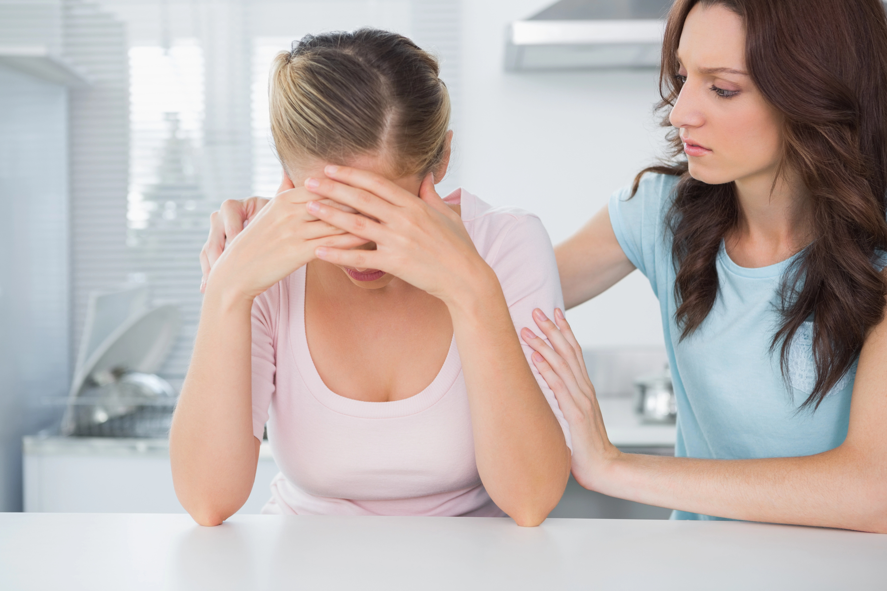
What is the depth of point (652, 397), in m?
1.976
